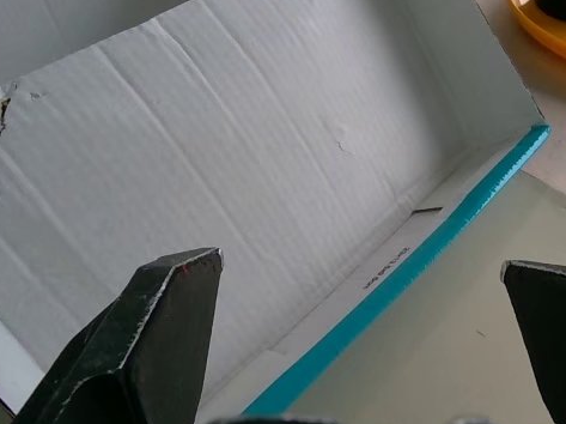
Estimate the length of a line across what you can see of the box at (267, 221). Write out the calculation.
True size ~ 14.3 cm
Opposite edges: (92, 45), (369, 323)
Apparent size = sqrt((369 - 92)**2 + (323 - 45)**2) = 392 px
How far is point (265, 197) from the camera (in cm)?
19.7
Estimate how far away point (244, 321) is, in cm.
18.7
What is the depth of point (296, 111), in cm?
21.1
